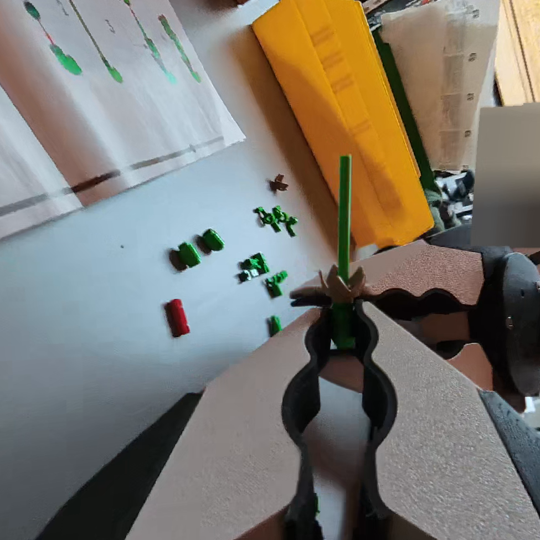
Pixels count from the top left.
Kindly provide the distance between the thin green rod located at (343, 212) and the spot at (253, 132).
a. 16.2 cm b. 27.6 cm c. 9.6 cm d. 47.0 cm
b

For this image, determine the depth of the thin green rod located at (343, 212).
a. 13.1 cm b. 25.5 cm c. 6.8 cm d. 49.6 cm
a

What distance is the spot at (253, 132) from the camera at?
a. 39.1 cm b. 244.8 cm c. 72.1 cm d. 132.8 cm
a

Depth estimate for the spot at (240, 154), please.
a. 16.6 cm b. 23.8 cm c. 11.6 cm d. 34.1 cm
d

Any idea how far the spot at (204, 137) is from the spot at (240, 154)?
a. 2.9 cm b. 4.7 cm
b

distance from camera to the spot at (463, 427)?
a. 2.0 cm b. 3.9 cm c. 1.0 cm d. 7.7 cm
d

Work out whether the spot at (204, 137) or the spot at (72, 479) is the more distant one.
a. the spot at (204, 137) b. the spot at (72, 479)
a

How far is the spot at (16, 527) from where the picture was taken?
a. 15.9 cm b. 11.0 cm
b

